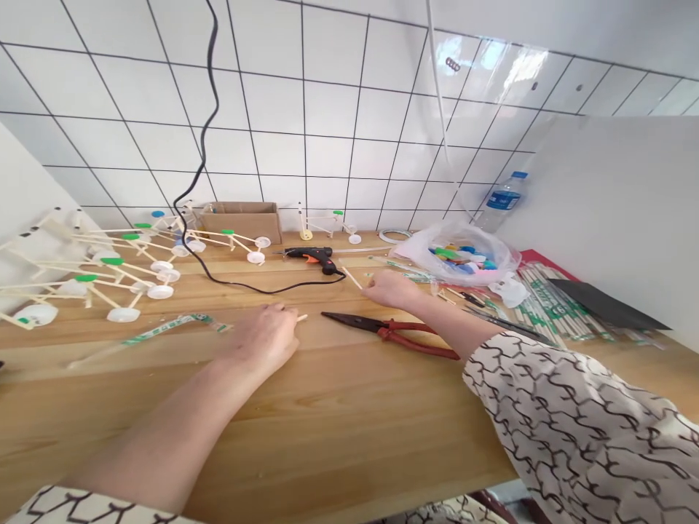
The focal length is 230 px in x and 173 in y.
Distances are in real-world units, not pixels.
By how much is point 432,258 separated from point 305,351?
12.42 inches

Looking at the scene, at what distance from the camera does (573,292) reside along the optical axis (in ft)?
1.441

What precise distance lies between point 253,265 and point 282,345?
27.3 cm

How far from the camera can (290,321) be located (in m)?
0.271

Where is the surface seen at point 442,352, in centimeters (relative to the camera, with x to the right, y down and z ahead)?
(11.9, 15.5, 29.3)

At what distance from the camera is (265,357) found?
0.237 meters

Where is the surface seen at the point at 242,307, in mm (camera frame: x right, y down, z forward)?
(-170, 96, 360)

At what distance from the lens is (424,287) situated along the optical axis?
1.477 ft

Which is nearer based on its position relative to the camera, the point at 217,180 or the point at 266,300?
the point at 266,300

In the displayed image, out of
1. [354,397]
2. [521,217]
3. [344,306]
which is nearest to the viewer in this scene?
[354,397]

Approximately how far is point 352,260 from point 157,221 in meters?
0.443

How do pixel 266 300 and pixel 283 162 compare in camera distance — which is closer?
pixel 266 300

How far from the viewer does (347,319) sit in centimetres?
34.7

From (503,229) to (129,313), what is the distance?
82.9 cm

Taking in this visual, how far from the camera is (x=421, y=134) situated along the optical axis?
491 millimetres

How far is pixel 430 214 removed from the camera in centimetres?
67.6

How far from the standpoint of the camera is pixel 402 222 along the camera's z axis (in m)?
0.668

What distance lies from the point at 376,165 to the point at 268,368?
549mm

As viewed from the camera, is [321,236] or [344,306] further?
[321,236]

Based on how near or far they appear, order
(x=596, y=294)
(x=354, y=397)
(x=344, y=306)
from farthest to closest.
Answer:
(x=596, y=294), (x=344, y=306), (x=354, y=397)

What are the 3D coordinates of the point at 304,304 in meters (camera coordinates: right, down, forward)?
(-0.076, 0.094, 0.379)

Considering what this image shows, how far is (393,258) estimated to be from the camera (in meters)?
0.528

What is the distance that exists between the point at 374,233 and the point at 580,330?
475 mm
